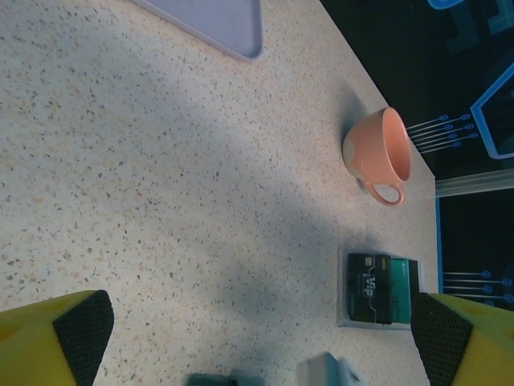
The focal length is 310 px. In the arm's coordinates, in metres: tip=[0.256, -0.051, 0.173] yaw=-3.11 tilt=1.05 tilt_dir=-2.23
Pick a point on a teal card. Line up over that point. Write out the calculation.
Teal card: at (401, 281)
Going straight down, the gripper lands at: (75, 288)
Gap right in the image ≈ 0.403 m
Gap up in the image ≈ 0.001 m
Image right, in the arm's axes = (cos(yaw), sin(yaw)) = (cos(-3.11), sin(-3.11)) = (-1.000, -0.032)
Image up, in the arm's axes = (-sin(yaw), cos(yaw)) = (0.032, -1.000)
Move = gap right × image right + gap up × image up = 0.403 × (-1.000, -0.032) + 0.001 × (0.032, -1.000) = (-0.403, -0.014) m
Goal = tip + move = (0.256, -0.051) + (-0.403, -0.014) = (-0.147, -0.065) m
Length of the move = √((-0.403)² + (-0.014)²) = 0.403 m
Lined up to begin with (within 0.02 m)? 0.403 ≥ 0.02, so no
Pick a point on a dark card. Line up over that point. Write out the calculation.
Dark card: at (368, 285)
Going straight down, the gripper lands at: (75, 288)
Gap right in the image ≈ 0.361 m
Gap up in the image ≈ -0.004 m
Image right, in the arm's axes = (cos(yaw), sin(yaw)) = (cos(-3.11), sin(-3.11)) = (-1.000, -0.032)
Image up, in the arm's axes = (-sin(yaw), cos(yaw)) = (0.032, -1.000)
Move = gap right × image right + gap up × image up = 0.361 × (-1.000, -0.032) + (-0.004) × (0.032, -1.000) = (-0.361, -0.008) m
Goal = tip + move = (0.256, -0.051) + (-0.361, -0.008) = (-0.105, -0.059) m
Length of the move = √((-0.361)² + (-0.008)²) = 0.361 m
Lined up to begin with (within 0.02 m)? 0.361 ≥ 0.02, so no
